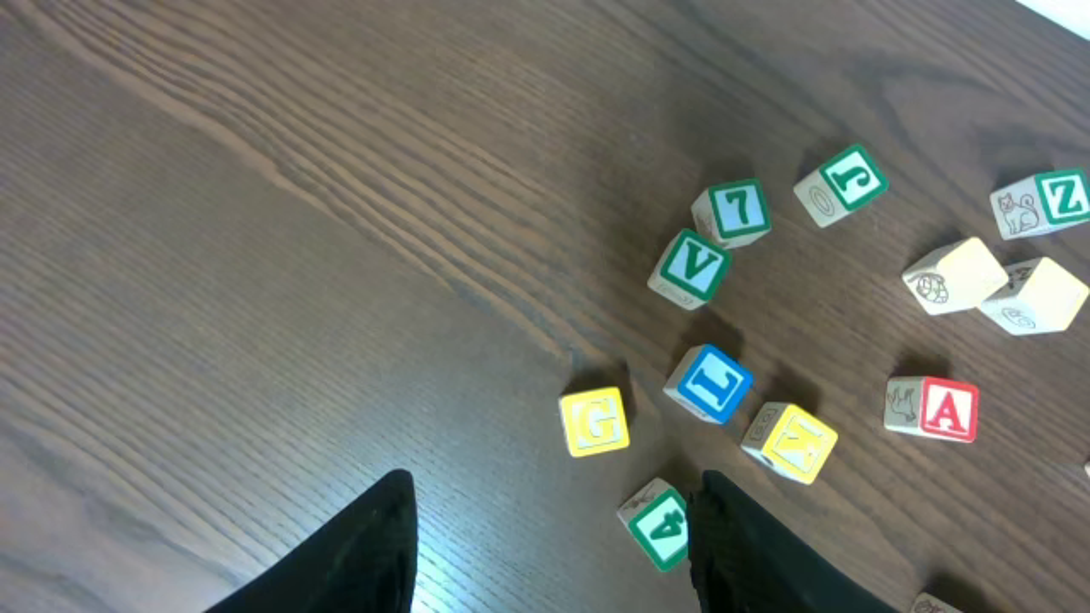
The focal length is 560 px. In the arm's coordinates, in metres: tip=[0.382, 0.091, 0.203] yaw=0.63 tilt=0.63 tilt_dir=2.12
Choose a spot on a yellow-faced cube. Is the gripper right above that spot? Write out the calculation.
Yellow-faced cube: pixel (591, 409)
Spot straight below the gripper: (524, 435)
Offset right in the picture ≈ 0.033 m
Offset up in the picture ≈ 0.014 m
Picture right, in the arm's axes = (cos(yaw), sin(yaw)) = (cos(0.63), sin(0.63)) = (0.808, 0.589)
Picture up, in the arm's axes = (-sin(yaw), cos(yaw)) = (-0.589, 0.808)
Move = offset right * picture right + offset up * picture up = 0.033 * (0.808, 0.589) + 0.014 * (-0.589, 0.808) = (0.018, 0.031) m
Goal = tip + move = (0.382, 0.091) + (0.018, 0.031) = (0.400, 0.122) m
Length of the move = sqrt(0.018^2 + 0.031^2) = 0.036 m
Lined up (within 0.02 m)? 0.036 >= 0.02, so no
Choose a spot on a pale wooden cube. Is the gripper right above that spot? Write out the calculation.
Pale wooden cube: pixel (1034, 305)
Spot straight below the gripper: (524, 435)
Offset right in the picture ≈ 0.270 m
Offset up in the picture ≈ 0.070 m
Picture right, in the arm's axes = (cos(yaw), sin(yaw)) = (cos(0.63), sin(0.63)) = (0.808, 0.589)
Picture up, in the arm's axes = (-sin(yaw), cos(yaw)) = (-0.589, 0.808)
Move = offset right * picture right + offset up * picture up = 0.270 * (0.808, 0.589) + 0.070 * (-0.589, 0.808) = (0.177, 0.216) m
Goal = tip + move = (0.382, 0.091) + (0.177, 0.216) = (0.559, 0.307) m
Length of the move = sqrt(0.177^2 + 0.216^2) = 0.279 m
Lined up (within 0.02 m)? 0.279 >= 0.02, so no
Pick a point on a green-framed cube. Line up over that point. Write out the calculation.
Green-framed cube: pixel (733, 215)
Spot straight below the gripper: (524, 435)
Offset right in the picture ≈ 0.108 m
Offset up in the picture ≈ 0.116 m
Picture right, in the arm's axes = (cos(yaw), sin(yaw)) = (cos(0.63), sin(0.63)) = (0.808, 0.589)
Picture up, in the arm's axes = (-sin(yaw), cos(yaw)) = (-0.589, 0.808)
Move = offset right * picture right + offset up * picture up = 0.108 * (0.808, 0.589) + 0.116 * (-0.589, 0.808) = (0.019, 0.157) m
Goal = tip + move = (0.382, 0.091) + (0.019, 0.157) = (0.401, 0.248) m
Length of the move = sqrt(0.019^2 + 0.157^2) = 0.158 m
Lined up already (within 0.02 m)? 0.158 >= 0.02, so no
